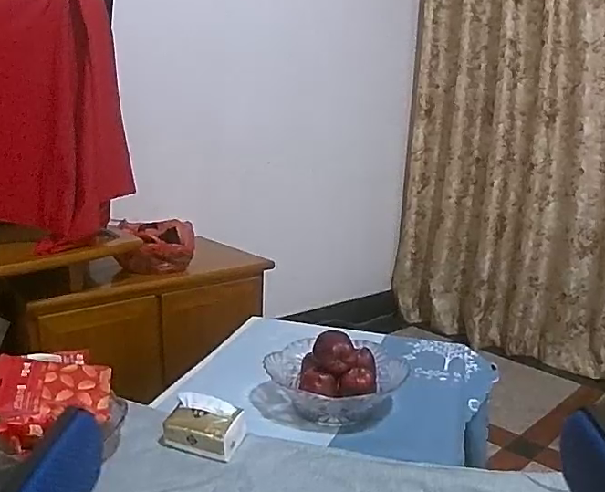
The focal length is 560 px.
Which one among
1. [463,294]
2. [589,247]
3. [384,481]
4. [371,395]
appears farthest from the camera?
[463,294]

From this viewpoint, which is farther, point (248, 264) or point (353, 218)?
point (353, 218)

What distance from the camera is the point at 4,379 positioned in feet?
2.724

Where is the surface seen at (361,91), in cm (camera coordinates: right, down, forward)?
(28.4, -75.3, 266.1)

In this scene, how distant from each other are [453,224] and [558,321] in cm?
72.3

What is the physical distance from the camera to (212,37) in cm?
205.8

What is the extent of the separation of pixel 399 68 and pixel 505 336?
146.9cm

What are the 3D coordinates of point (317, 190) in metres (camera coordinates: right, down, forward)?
(0.067, -0.256, 2.579)

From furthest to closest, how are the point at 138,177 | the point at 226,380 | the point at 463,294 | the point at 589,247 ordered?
the point at 463,294, the point at 589,247, the point at 138,177, the point at 226,380

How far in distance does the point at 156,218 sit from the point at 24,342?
2.458 feet

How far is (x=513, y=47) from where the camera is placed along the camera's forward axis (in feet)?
7.945

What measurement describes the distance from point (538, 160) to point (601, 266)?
56.7cm

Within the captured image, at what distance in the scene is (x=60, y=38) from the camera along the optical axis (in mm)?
1372

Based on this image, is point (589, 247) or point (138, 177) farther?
point (589, 247)

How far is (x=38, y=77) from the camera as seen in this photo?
135.7 cm

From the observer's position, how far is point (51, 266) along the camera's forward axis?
144.9 cm

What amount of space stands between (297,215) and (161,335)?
1.043 meters

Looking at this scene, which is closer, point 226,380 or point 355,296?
point 226,380

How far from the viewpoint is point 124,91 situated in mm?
1864

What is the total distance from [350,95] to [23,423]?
221.3cm

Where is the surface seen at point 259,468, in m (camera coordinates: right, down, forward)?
(-0.071, 0.352, 0.841)

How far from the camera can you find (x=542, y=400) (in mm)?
2110

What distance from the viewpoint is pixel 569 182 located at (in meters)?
2.312
